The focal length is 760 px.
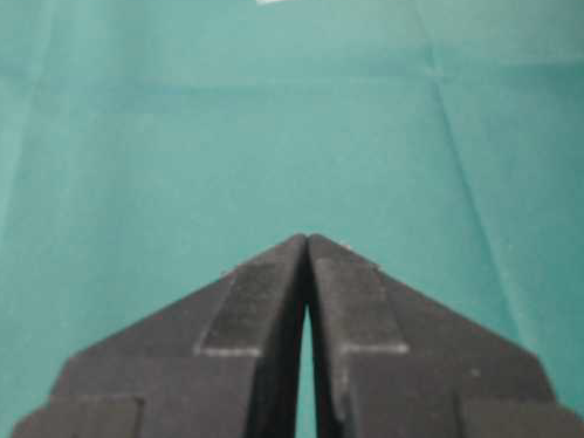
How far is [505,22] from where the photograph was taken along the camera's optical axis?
539 millimetres

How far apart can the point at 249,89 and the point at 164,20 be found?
0.100m

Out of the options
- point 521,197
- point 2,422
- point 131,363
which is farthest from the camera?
point 521,197

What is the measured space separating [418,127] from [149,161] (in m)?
0.164

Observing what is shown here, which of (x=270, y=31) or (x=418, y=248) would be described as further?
(x=270, y=31)

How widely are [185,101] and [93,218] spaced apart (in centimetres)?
10.9

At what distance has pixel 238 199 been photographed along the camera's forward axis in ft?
1.396

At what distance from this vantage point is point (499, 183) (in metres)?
0.432

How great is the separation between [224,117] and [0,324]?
0.606 feet

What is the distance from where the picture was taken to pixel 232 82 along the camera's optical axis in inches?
19.61

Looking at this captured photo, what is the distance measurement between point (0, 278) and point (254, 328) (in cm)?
32.8

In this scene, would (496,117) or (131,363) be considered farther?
(496,117)

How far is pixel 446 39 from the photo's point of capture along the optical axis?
0.527 m

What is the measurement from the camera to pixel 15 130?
0.465 meters

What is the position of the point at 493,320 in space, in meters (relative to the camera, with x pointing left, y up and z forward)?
(-0.099, -0.050, 0.371)

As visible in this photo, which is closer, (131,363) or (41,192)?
(131,363)

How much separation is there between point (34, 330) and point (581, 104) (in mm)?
348

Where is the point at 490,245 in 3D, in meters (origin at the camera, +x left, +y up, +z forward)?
(-0.106, -0.014, 0.403)

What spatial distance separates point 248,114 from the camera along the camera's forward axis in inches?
18.76

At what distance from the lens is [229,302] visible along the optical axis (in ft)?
0.335

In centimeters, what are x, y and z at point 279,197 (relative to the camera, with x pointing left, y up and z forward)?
(0.7, 1.2, 42.8)

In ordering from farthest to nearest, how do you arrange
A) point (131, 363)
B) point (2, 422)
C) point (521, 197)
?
point (521, 197), point (2, 422), point (131, 363)

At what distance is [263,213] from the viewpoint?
0.418 m
